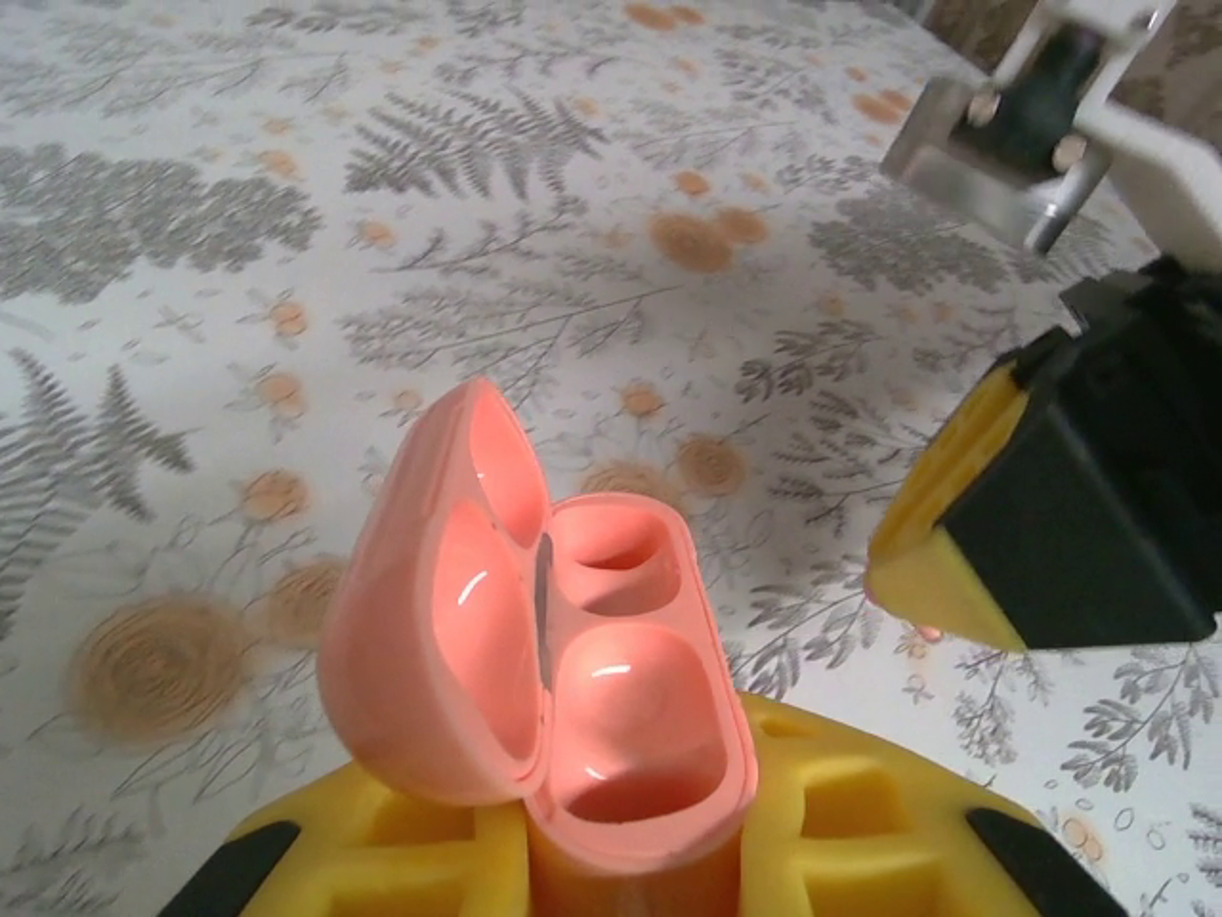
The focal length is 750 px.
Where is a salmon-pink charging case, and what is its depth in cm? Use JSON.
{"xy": [524, 648], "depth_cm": 7.4}
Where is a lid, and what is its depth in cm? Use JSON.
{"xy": [430, 686], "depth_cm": 5.4}
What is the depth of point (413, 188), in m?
0.339
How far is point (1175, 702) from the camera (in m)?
0.283
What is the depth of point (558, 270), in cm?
33.3
